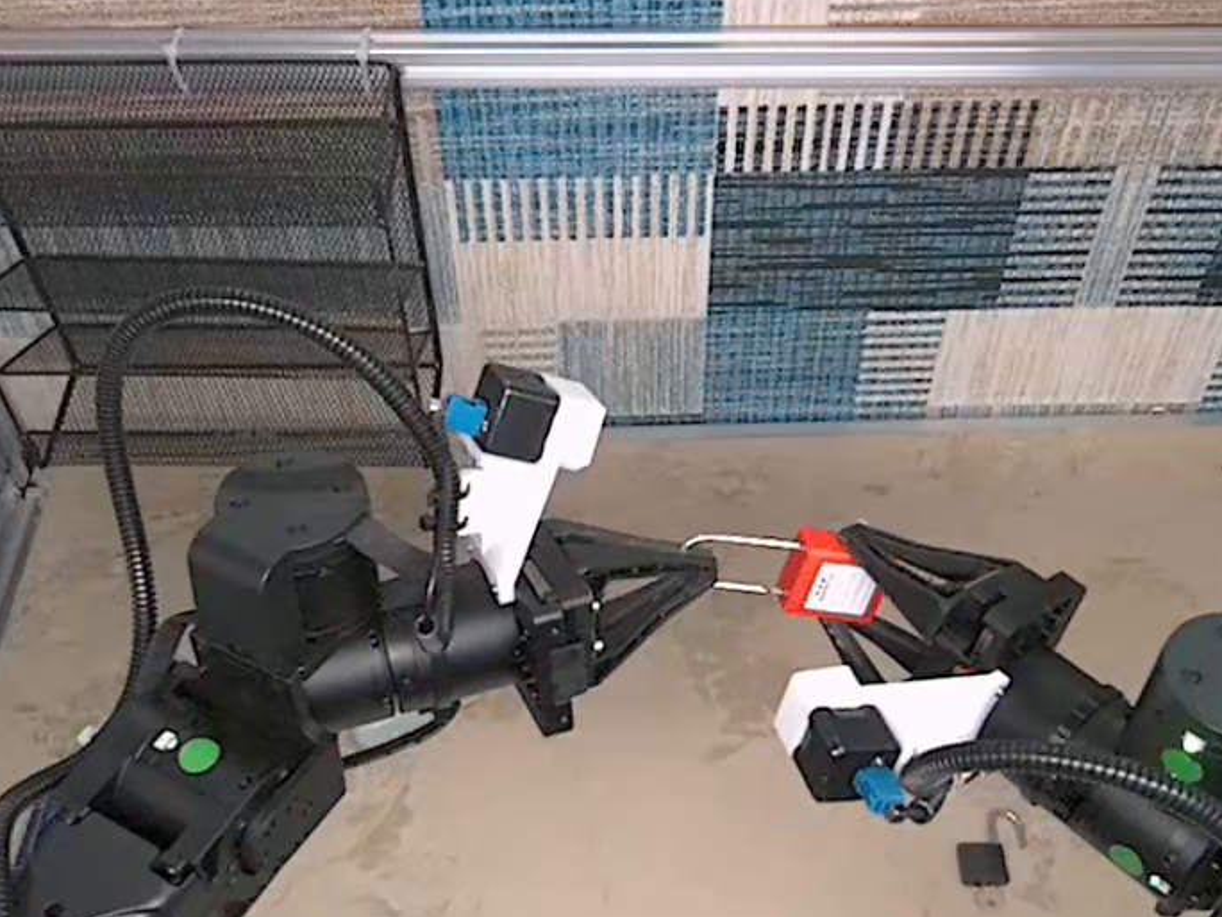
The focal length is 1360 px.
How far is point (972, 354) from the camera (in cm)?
123.5
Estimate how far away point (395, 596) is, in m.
0.581
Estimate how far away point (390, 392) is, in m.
0.522
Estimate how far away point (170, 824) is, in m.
0.492
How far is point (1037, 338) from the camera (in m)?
1.222
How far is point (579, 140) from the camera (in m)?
1.057
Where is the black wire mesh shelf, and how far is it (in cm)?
(58, 192), 106.2 cm
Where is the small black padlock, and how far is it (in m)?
(992, 860), 0.953 m
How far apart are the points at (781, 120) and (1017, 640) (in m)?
0.622
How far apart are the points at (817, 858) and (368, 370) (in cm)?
57.4
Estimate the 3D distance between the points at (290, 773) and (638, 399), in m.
0.791
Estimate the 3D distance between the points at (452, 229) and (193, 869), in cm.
74.3
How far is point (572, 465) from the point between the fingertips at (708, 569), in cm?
10.2
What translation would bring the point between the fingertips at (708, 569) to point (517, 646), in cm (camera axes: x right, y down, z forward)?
-8.5, 3.3, -5.1
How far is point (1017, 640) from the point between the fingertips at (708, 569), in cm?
14.3
